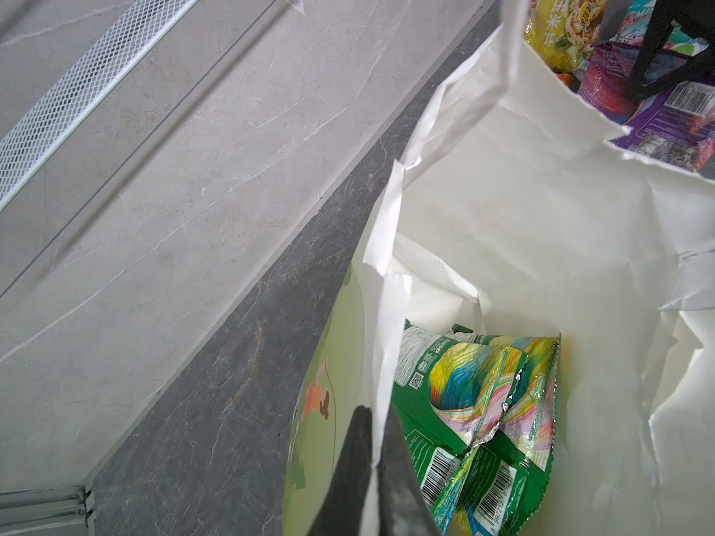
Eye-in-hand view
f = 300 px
Prompt: Which of the spot at pixel x=708, y=59 and the spot at pixel x=417, y=71 is at the front, depth-wise?
Response: The spot at pixel x=708, y=59.

Prompt: Which of the spot at pixel x=61, y=247 and the spot at pixel x=62, y=356 is at the front, depth-wise?
Response: The spot at pixel x=61, y=247.

Prompt: Can you measure the spot at pixel x=62, y=356 to the spot at pixel x=61, y=247?
Response: 14.9 centimeters.

Prompt: Give the 3D distance separating the spot at pixel x=596, y=37 and the spot at pixel x=417, y=71.
Response: 26.6 centimeters.

Prompt: Would you say the spot at pixel x=596, y=37 sits under 80 centimeters away from the camera?
Response: Yes.

Prompt: How far does the spot at pixel x=299, y=122 lie from the point of view of this shot?
Response: 44.9 centimeters.

Prompt: Depth estimate for the spot at pixel x=187, y=503, please.
Response: 40.5 centimeters.

